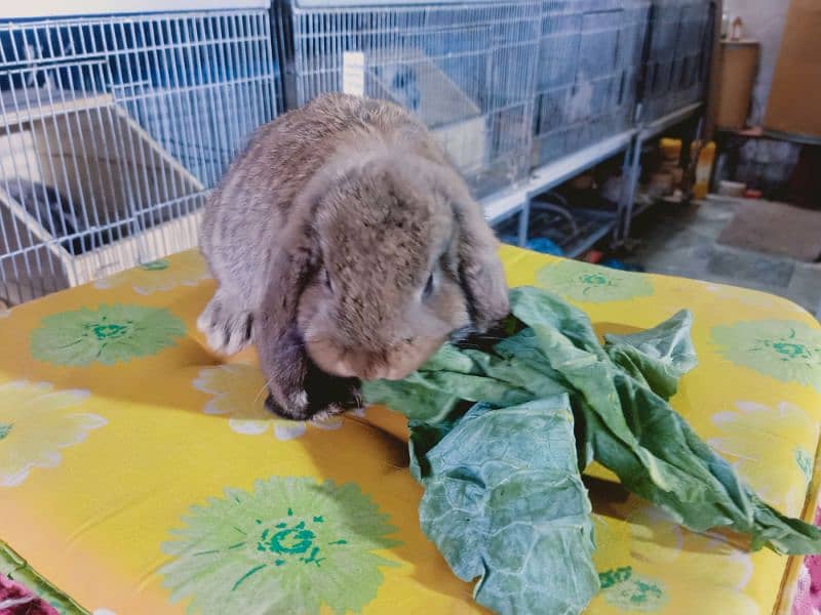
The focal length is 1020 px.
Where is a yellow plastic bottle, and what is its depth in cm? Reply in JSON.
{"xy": [704, 171], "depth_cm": 386.9}
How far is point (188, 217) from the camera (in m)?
1.711
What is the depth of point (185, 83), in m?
1.582
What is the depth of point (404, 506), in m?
1.030
